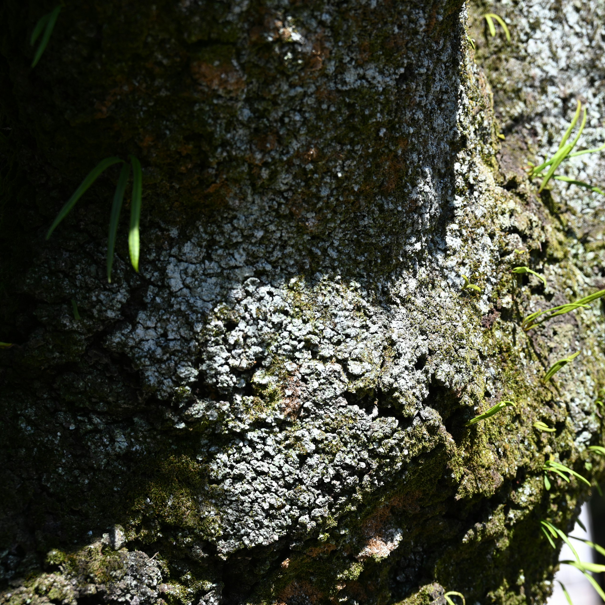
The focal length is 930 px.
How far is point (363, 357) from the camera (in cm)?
53.0
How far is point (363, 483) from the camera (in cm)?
53.0
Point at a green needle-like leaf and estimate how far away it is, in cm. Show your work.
Pixel: (116, 218)
Endpoints: (109, 282), (124, 164)
Size in pixels = √((124 - 109)² + (282 - 164)²) = 119 px
Actual size ≈ 6.0 cm
Depth = focal length · actual size / size in pixels = 930 · 6.0 / 119 = 46.9 cm
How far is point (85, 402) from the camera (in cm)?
50.3
